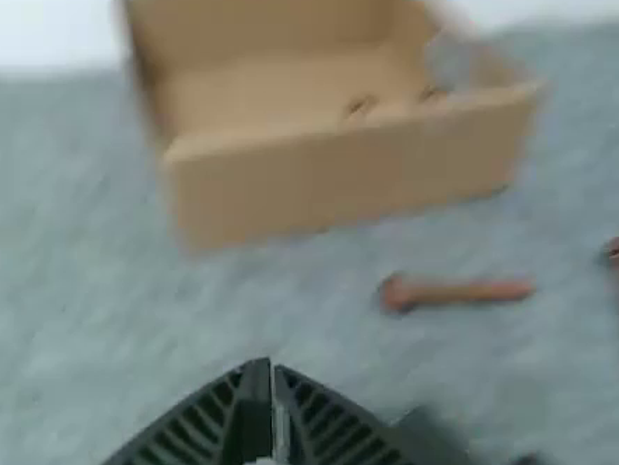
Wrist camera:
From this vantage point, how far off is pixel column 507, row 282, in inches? 12.0 in
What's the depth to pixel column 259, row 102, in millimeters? 426 mm
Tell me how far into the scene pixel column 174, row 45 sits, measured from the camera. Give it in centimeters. 43.5 cm
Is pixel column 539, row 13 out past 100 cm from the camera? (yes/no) no
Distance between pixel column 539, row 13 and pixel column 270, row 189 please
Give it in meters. 0.337 m
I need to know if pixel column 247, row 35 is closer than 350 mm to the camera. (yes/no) no
